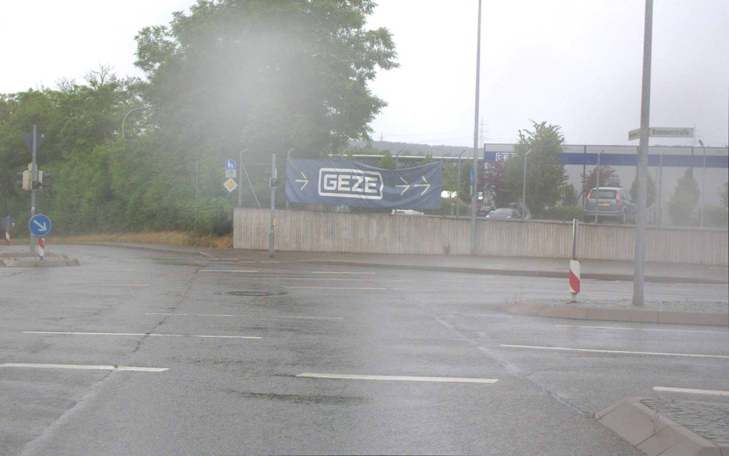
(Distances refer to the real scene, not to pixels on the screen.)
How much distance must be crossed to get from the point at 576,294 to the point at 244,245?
28.1 metres

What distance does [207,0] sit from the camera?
57394mm

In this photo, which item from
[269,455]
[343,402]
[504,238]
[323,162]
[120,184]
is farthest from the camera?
[120,184]

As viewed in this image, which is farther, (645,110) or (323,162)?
(323,162)

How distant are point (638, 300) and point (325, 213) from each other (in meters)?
24.2

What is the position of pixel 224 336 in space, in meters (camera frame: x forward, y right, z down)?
(15.55, -1.65, 1.34)

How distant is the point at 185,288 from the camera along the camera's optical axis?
25.0 m

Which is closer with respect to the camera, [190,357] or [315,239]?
[190,357]

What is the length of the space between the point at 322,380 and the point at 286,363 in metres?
1.42

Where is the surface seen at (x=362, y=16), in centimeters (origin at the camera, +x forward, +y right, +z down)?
(5344, 3, -846)

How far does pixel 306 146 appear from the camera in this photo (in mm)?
49607

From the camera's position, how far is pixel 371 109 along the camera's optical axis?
162 ft

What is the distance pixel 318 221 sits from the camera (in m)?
44.5

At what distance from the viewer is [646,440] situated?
8395mm

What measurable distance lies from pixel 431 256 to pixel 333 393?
28143mm

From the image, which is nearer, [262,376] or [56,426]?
[56,426]

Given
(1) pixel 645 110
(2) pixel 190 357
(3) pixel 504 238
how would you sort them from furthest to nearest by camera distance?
(3) pixel 504 238, (1) pixel 645 110, (2) pixel 190 357

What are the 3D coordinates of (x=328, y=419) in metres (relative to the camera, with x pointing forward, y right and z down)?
(9.44, -0.24, 1.41)

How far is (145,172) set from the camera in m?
73.2

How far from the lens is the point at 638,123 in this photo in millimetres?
19909

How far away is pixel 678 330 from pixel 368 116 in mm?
33333

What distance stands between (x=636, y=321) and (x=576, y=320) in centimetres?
143

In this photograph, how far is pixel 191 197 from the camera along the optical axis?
62631 mm
